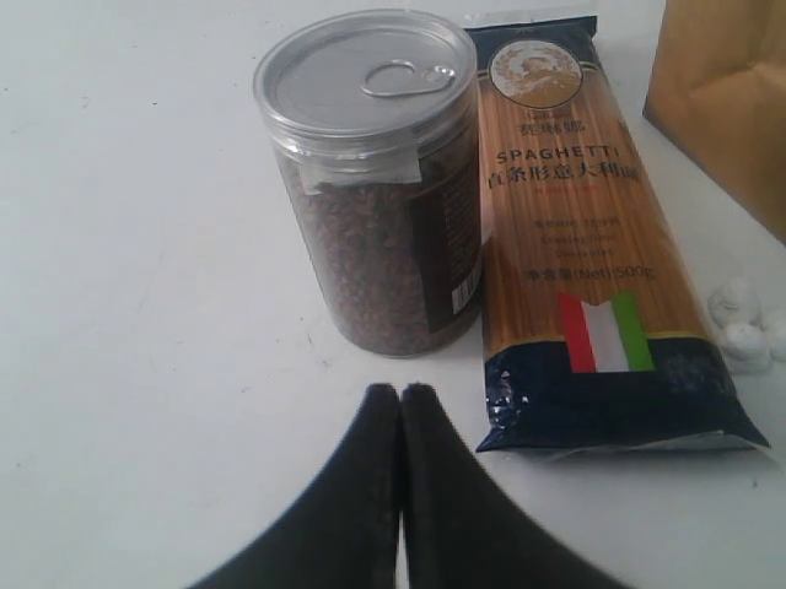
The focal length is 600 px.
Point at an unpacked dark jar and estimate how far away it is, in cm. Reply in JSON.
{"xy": [366, 95], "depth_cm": 19.2}
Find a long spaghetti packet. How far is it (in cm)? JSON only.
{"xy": [604, 358], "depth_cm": 22.3}
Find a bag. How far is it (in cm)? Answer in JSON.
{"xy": [716, 98], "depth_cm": 28.4}
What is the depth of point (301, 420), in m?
0.249
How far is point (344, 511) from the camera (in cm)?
7.4
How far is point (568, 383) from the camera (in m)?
0.218
